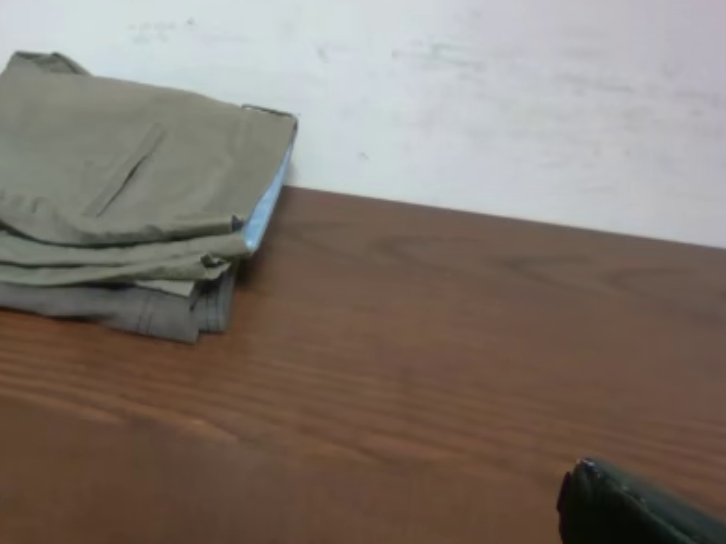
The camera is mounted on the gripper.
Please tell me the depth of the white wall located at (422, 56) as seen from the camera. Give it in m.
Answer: Around 0.544m.
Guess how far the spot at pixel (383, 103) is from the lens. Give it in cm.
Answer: It's about 56.4cm away.
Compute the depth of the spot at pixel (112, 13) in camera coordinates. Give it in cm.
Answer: Its depth is about 51.3cm.
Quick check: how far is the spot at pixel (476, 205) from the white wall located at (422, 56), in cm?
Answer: I'd say 15.7cm.
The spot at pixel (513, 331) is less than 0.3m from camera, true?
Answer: No
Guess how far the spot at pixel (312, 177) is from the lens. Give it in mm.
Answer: I'd estimate 601mm.
